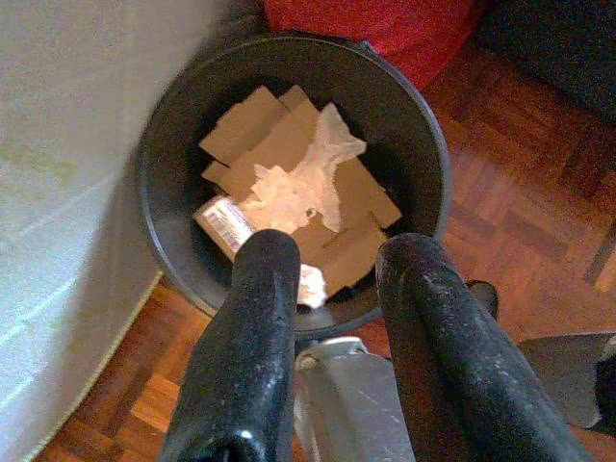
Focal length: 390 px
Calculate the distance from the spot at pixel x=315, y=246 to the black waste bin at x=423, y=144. That's roughly 182 millimeters.
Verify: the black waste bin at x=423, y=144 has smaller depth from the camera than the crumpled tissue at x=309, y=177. Yes.
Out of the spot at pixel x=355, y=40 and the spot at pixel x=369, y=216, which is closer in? It's the spot at pixel x=355, y=40.
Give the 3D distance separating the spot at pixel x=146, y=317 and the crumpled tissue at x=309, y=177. That's roughly 369 millimeters.
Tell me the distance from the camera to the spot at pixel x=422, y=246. It's about 92 millimeters away.
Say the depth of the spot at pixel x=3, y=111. 232 millimeters.
